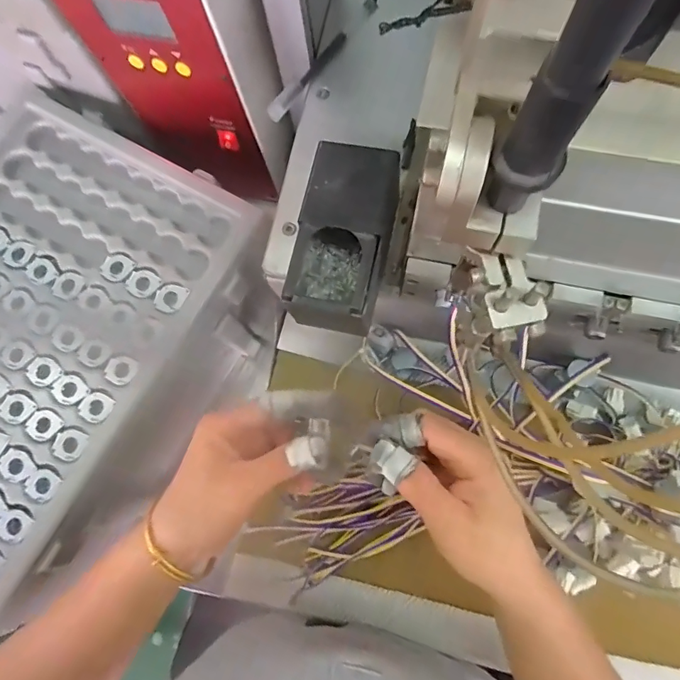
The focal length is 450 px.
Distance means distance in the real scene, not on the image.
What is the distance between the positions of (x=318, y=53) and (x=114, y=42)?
16.2 cm

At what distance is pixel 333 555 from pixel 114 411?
22.5 centimetres

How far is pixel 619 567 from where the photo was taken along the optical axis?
358 millimetres

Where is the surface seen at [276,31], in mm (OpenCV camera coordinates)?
(-50, -241, 353)

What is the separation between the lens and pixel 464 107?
14.3 centimetres

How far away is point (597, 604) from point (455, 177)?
1.565 feet

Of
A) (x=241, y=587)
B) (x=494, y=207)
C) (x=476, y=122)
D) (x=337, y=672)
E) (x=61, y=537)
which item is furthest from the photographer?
(x=241, y=587)

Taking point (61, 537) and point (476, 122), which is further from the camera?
point (61, 537)

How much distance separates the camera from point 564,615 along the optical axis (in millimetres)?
251

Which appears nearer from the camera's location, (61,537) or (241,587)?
(61,537)

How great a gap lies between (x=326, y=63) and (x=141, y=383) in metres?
0.312

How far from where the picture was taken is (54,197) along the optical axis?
431mm

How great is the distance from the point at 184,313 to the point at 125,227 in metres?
0.110

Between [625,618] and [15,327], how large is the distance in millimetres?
621

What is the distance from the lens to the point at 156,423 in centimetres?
39.5

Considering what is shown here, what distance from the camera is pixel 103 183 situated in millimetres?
429

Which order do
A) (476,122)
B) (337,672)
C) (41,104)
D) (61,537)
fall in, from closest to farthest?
(476,122)
(337,672)
(61,537)
(41,104)

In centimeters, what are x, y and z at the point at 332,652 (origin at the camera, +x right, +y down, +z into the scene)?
(-0.4, 17.8, 25.6)

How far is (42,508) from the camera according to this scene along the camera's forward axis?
0.355 metres

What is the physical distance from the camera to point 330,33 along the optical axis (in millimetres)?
397

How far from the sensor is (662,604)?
42.2 centimetres

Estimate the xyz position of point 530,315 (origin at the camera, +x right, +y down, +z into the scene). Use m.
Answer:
(0.075, -0.010, 0.177)
